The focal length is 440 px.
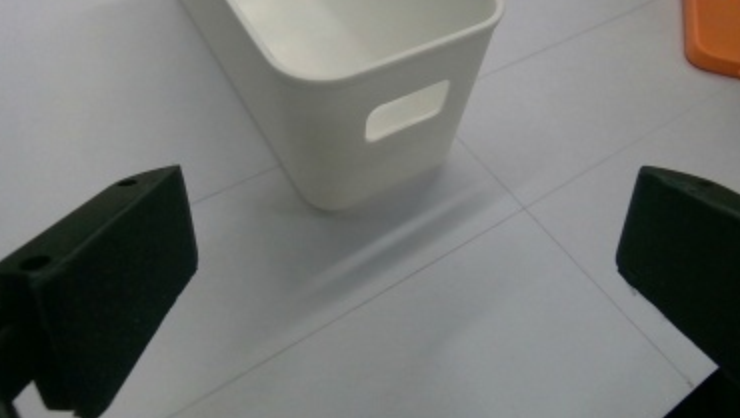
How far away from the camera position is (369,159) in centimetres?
19.4

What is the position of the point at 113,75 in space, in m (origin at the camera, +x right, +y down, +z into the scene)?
(-0.163, -0.085, 0.278)

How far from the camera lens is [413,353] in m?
0.187

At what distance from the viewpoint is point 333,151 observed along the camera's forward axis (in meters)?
0.176

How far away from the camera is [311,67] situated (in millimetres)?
284

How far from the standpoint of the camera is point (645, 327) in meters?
0.196

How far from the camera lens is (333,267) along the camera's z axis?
209mm

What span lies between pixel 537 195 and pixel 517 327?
0.077 metres

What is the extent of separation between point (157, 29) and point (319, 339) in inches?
9.79

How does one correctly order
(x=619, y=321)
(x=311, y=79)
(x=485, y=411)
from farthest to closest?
(x=619, y=321) > (x=485, y=411) > (x=311, y=79)

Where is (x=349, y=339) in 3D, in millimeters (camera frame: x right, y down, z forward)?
(-9, 57, 190)

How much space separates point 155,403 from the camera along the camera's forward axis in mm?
174

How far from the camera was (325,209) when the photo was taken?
22.0 centimetres

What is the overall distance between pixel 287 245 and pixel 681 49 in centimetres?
30.9

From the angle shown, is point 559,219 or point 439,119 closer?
point 439,119

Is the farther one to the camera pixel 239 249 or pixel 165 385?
pixel 239 249

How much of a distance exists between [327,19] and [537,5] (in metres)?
0.162

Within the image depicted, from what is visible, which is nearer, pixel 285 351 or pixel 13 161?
pixel 285 351

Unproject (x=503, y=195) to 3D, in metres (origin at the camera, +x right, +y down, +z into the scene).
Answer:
(0.072, -0.008, 0.234)

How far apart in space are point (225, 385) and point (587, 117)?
251 mm

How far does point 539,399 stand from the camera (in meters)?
0.178

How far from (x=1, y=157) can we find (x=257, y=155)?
0.453 ft

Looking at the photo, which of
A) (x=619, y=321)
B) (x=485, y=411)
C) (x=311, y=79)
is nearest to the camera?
(x=311, y=79)
